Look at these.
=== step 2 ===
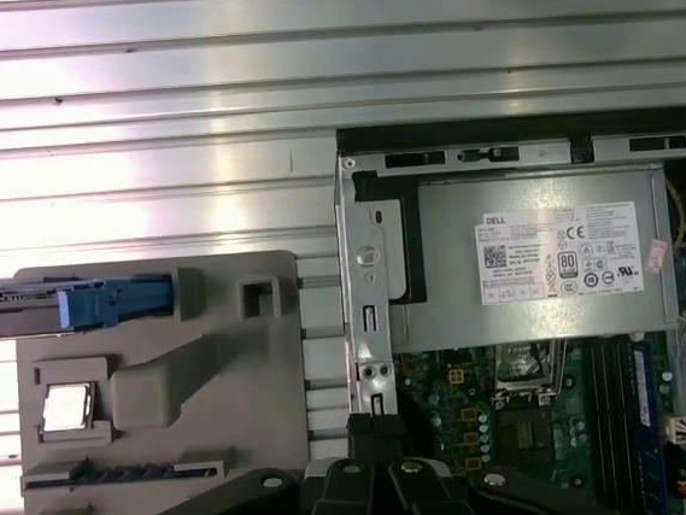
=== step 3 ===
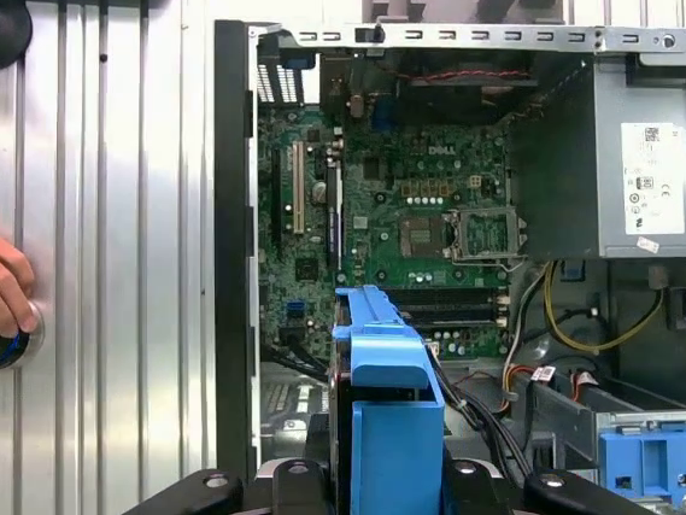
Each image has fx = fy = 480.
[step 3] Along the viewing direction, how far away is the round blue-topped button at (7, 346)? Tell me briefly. Depth: 429 mm.
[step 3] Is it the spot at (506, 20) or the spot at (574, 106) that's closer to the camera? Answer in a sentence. The spot at (574, 106) sits closer.
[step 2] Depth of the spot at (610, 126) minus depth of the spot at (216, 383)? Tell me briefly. Estimated -154 mm.
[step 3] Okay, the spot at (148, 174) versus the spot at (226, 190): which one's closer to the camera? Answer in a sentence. I'd say the spot at (226, 190).
